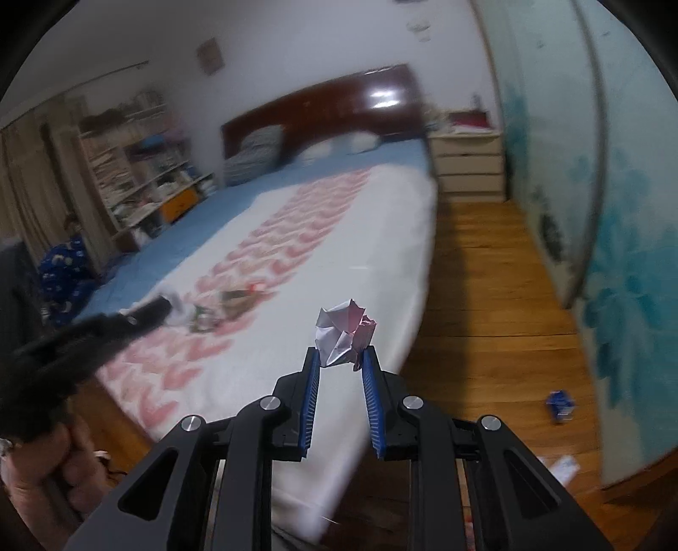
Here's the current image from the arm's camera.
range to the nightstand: 145.2 cm
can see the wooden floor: true
